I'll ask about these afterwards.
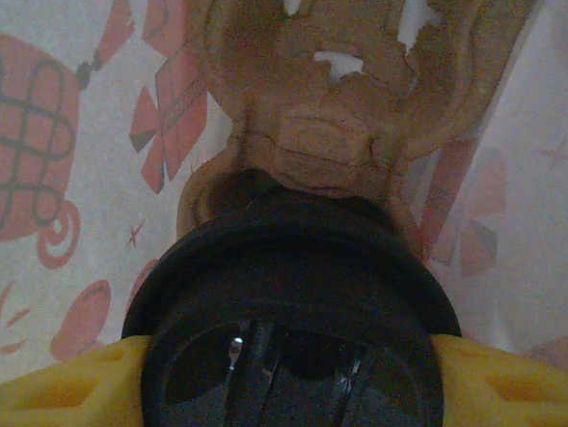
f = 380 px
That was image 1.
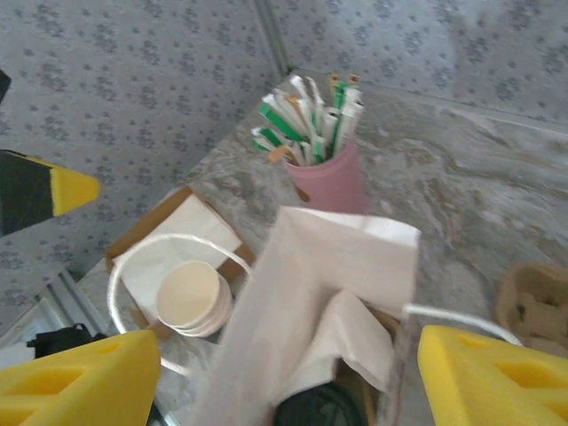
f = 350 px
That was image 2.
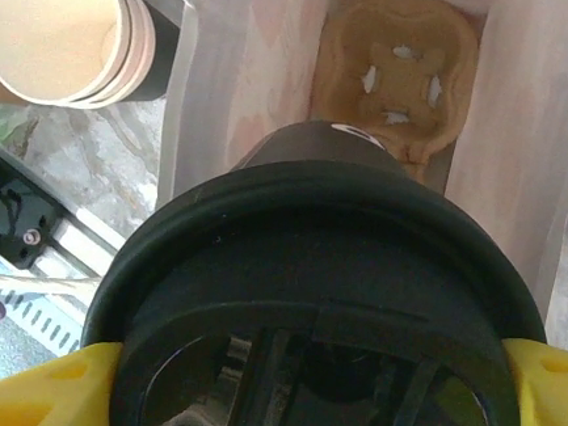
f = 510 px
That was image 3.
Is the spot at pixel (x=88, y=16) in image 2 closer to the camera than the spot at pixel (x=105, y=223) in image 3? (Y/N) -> N
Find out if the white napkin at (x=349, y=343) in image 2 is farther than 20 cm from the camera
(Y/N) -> Y
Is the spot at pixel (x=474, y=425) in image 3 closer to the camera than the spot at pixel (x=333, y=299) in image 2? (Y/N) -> Y
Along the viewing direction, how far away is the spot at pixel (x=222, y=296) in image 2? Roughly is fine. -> 42 cm
